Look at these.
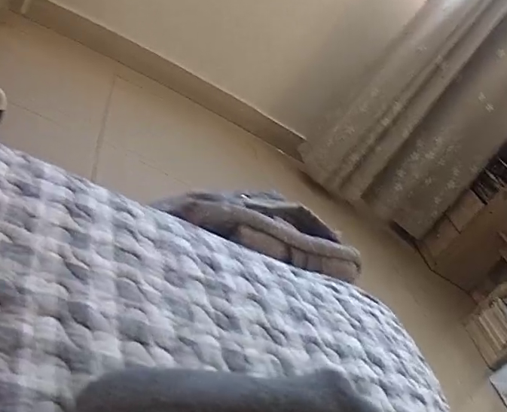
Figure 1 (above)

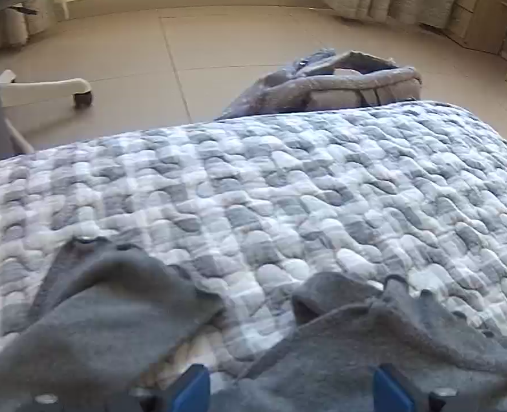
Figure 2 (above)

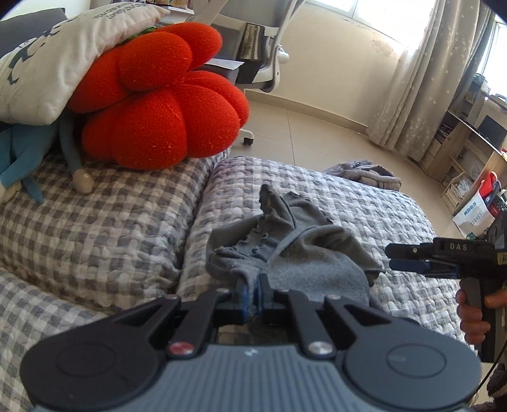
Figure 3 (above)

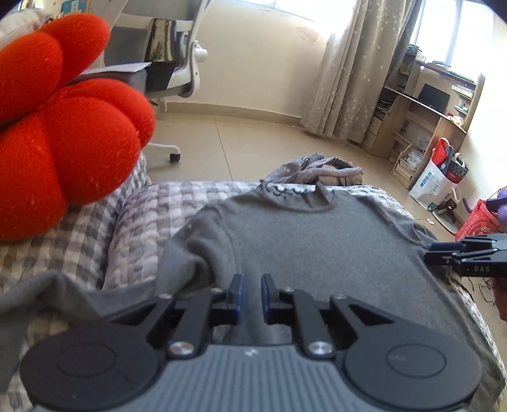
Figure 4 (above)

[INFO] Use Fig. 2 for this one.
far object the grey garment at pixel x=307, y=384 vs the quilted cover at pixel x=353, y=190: The quilted cover
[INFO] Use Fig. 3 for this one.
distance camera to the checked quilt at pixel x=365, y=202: 0.5 m
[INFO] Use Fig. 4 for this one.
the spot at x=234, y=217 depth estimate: 0.3 m
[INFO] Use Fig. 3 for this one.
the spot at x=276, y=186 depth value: 0.4 m
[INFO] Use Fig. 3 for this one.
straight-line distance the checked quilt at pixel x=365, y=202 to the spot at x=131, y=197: 0.4 m
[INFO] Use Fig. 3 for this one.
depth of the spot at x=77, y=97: 0.3 m
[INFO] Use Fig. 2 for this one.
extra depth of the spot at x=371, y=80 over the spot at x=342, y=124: 0.1 m
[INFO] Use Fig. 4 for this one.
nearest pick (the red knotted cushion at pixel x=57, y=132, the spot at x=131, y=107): The red knotted cushion at pixel x=57, y=132
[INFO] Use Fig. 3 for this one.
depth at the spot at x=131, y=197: 0.3 m
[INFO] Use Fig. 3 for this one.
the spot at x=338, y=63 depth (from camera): 1.6 m
